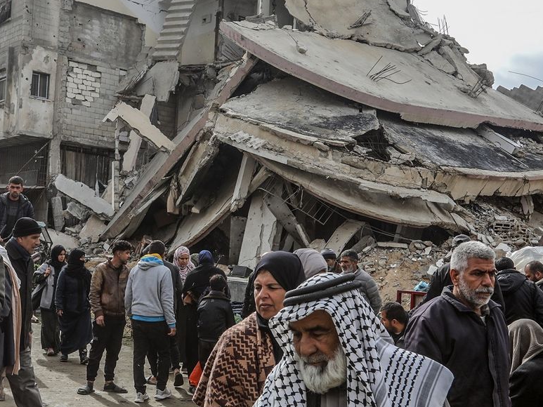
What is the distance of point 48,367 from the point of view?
8.00 metres

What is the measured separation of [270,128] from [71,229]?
882 centimetres

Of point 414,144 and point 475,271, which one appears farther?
point 414,144

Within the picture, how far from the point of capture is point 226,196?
46.9 feet

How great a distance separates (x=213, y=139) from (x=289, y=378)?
39.0 ft

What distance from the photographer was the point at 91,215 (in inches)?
706

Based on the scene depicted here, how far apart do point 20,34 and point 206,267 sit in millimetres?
16084

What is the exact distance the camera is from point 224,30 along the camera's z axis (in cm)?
1488

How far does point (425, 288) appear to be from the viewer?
27.0ft

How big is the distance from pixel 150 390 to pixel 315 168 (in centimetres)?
592

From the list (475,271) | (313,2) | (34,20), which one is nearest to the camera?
(475,271)

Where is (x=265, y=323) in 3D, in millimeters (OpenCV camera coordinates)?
(-30, 527, 2729)

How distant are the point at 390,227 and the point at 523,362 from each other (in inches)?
373

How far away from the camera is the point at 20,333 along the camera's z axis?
14.4 feet

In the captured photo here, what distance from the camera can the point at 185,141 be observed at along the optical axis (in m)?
14.8

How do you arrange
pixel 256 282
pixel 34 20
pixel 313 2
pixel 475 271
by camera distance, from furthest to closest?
pixel 34 20 > pixel 313 2 > pixel 475 271 > pixel 256 282

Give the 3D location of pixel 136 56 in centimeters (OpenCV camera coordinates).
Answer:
(-509, -556, 2292)

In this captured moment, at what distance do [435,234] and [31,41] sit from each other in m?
14.7

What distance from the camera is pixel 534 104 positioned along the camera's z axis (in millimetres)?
20652

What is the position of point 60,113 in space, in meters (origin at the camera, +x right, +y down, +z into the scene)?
(-7.33, -3.14, 20.83)

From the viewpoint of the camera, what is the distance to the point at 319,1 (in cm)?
1692

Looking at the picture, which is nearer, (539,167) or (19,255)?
(19,255)

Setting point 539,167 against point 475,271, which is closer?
point 475,271
